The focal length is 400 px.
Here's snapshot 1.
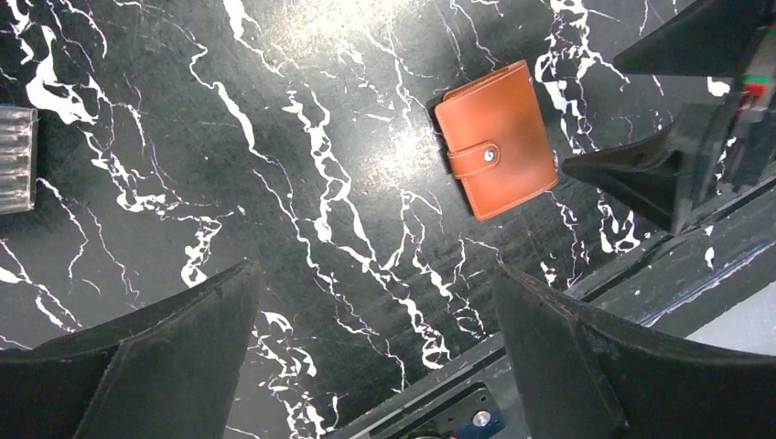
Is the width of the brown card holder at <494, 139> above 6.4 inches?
No.
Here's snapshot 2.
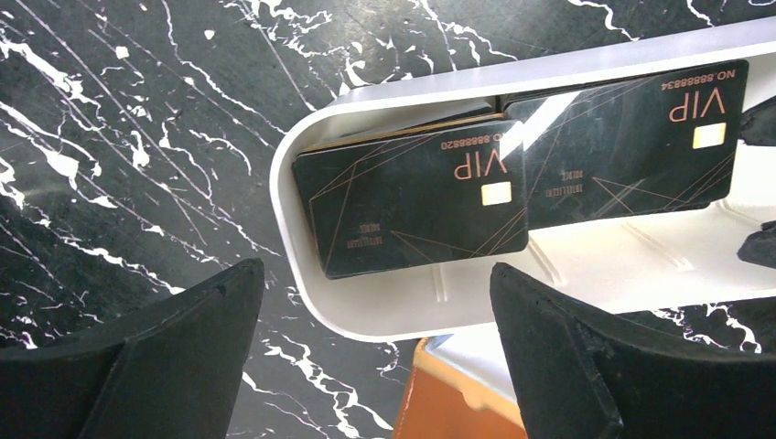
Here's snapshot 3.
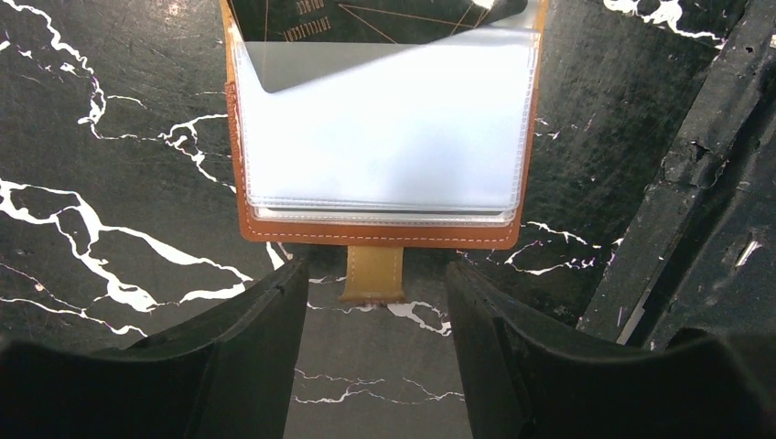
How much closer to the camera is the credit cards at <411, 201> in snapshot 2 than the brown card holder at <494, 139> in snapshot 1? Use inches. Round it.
6
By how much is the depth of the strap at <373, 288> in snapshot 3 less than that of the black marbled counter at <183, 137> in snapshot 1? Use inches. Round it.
5
